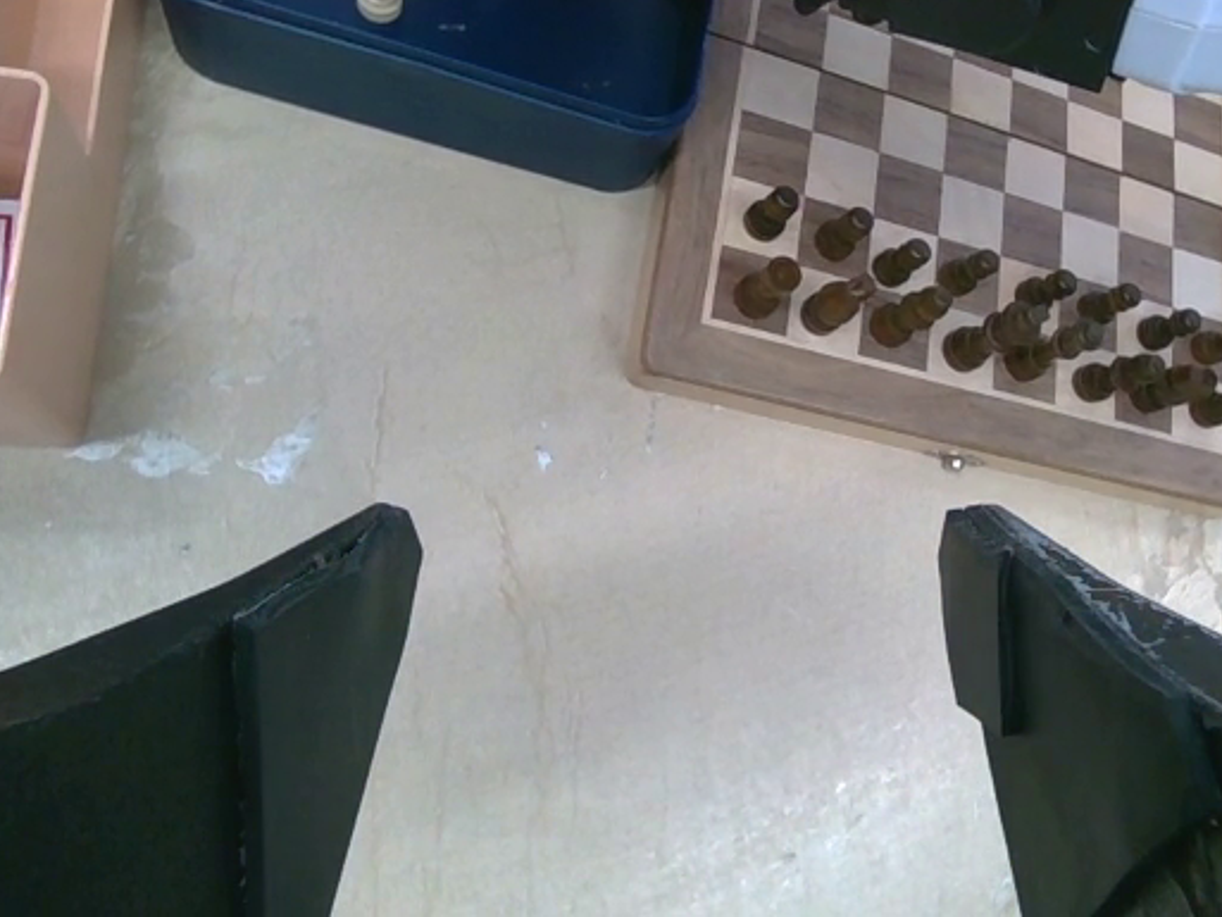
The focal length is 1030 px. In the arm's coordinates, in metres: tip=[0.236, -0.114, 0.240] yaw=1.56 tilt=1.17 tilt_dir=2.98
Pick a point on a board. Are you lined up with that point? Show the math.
Board: pixel (961, 158)
Spot straight below the gripper: (493, 622)
Offset right in the image: about 0.179 m
Offset up in the image: about 0.197 m
Image right, in the arm's axes = (cos(yaw), sin(yaw)) = (cos(1.56), sin(1.56)) = (0.011, 1.000)
Image up, in the arm's axes = (-sin(yaw), cos(yaw)) = (-1.000, 0.011)
Move = offset right * image right + offset up * image up = 0.179 * (0.011, 1.000) + 0.197 * (-1.000, 0.011) = (-0.195, 0.181) m
Goal = tip + move = (0.236, -0.114) + (-0.195, 0.181) = (0.041, 0.067) m
Length of the move = sqrt((-0.195)^2 + 0.181^2) = 0.266 m
Lined up (within 0.02 m)? 0.266 >= 0.02, so no
